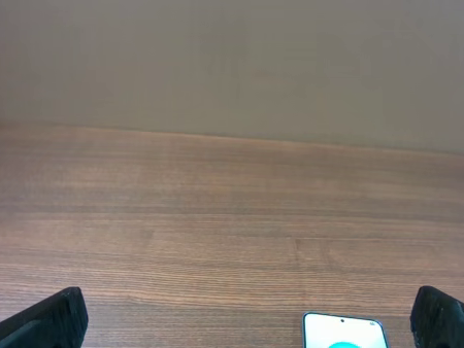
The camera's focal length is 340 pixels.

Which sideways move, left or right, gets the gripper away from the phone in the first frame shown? left
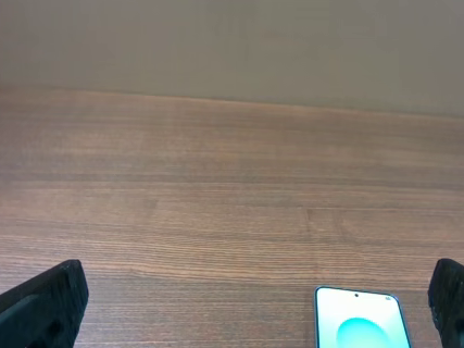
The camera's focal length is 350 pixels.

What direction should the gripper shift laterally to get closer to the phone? right
